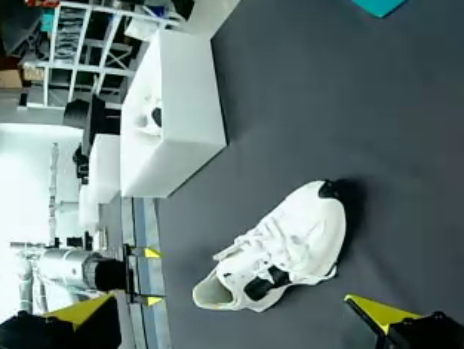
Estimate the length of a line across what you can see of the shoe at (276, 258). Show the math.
Real size ≈ 9.3 cm
Edges: (252, 229), (297, 284)
Apparent size = sqrt((297 - 252)^2 + (284 - 229)^2) = 71 px
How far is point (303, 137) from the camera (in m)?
0.455
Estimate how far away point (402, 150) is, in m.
0.314
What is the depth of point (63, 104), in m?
4.544
